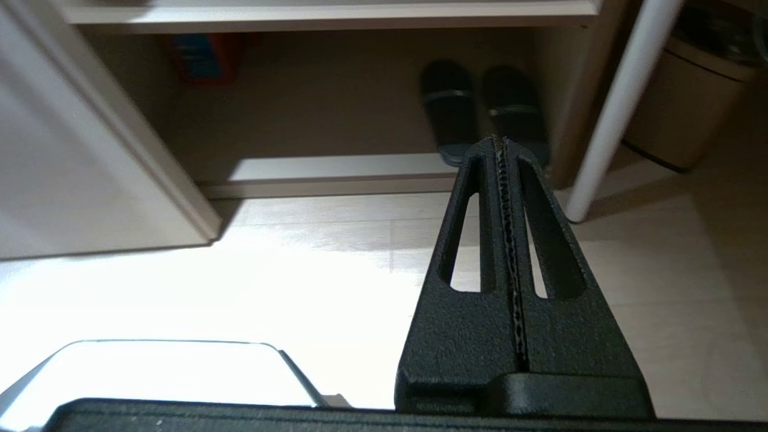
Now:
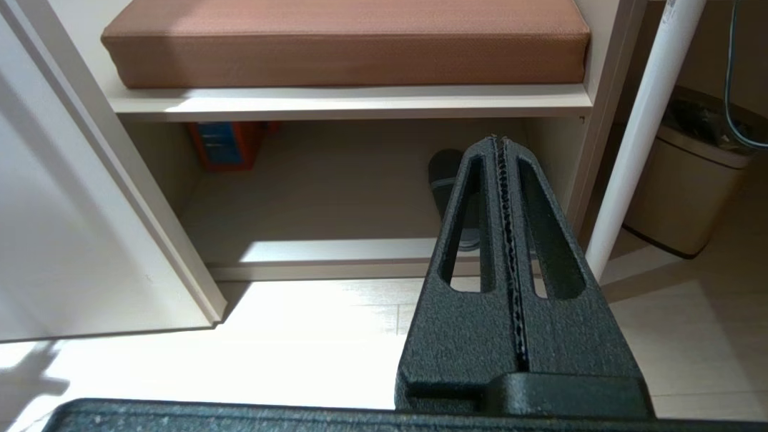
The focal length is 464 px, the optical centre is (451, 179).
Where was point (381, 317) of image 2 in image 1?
[375, 233]
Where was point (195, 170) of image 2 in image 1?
[174, 85]
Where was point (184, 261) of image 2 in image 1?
[172, 181]
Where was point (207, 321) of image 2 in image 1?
[203, 239]
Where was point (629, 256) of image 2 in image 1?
[625, 170]
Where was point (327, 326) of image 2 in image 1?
[323, 241]
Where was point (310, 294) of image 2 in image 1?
[304, 210]
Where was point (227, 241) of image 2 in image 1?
[216, 159]
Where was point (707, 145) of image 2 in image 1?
[713, 56]
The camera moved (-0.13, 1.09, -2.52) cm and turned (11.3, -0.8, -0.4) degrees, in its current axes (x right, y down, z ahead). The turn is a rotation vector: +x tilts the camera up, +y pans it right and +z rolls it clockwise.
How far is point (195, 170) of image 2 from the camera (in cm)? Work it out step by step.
Same point in image 1: (174, 85)
Lens distortion: small
Without the rotation = (174, 85) rotated by (-11.3, 0.8, 0.4) degrees = (189, 176)
Shift in x = 189 - 195 = -6 px, too small to triangulate
Depth by eye ≈ 104.0 cm
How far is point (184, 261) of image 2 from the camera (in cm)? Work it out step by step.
Same point in image 1: (172, 181)
Lens distortion: small
Without the rotation = (172, 181) rotated by (-11.3, 0.8, 0.4) degrees = (175, 271)
Shift in y = 271 - 261 = 10 px
Pixels from centre = 271 - 179 = 92 px
Depth = (focal length · move down - pixels from centre · move ahead) / shift = (464 · 1.09 - 92 · (-2.52)) / 10 = (505.76 - (-231.84)) / 10 = 737.6 / 10 = 73.8 cm
